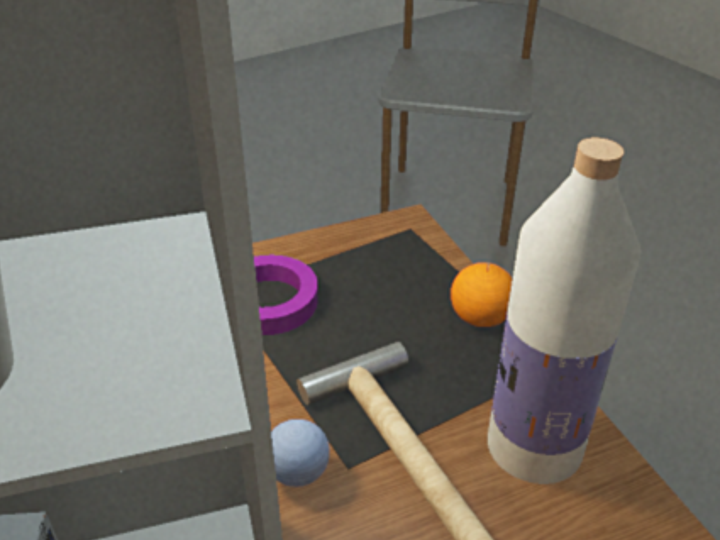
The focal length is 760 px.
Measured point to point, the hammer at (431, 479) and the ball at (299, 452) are 0.114 m apart.
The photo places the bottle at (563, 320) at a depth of 0.553 m.
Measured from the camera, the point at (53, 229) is 0.441 m away.
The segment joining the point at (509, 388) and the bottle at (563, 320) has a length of 0.101 m.
